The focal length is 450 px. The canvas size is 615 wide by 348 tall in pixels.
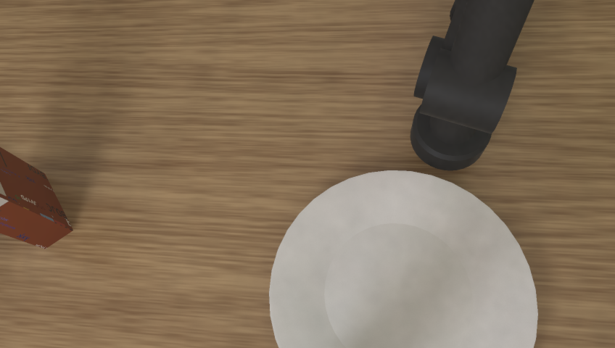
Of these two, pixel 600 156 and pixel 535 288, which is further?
pixel 600 156

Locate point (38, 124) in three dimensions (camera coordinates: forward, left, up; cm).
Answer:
(59.1, 35.3, 6.5)

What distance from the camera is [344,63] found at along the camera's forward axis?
1.897ft

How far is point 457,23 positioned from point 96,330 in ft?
1.561

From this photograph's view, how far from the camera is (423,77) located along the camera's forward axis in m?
0.444

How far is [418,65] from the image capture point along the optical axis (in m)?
0.565

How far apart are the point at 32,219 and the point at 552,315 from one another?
535 mm

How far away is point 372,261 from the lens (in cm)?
47.5

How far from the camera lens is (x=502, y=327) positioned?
43.0 cm

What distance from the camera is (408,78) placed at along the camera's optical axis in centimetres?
56.0

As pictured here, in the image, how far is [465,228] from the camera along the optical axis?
470 mm

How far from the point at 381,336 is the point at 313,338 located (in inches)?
2.66

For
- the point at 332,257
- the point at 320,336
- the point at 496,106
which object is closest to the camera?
the point at 496,106

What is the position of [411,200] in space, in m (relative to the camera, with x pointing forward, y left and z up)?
(0.487, -0.113, -0.029)

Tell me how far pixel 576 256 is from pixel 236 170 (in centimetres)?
37.7

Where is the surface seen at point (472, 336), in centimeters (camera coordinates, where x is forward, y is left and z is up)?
(43.6, -16.0, -15.7)

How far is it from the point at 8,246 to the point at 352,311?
406 millimetres

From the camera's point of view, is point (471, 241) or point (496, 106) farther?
point (471, 241)

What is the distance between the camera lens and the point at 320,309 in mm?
460

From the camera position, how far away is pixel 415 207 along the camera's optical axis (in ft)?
1.595

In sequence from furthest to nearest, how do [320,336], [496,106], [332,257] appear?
[332,257] → [320,336] → [496,106]

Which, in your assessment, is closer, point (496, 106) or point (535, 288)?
point (496, 106)

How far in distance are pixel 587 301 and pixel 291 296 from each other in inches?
11.48
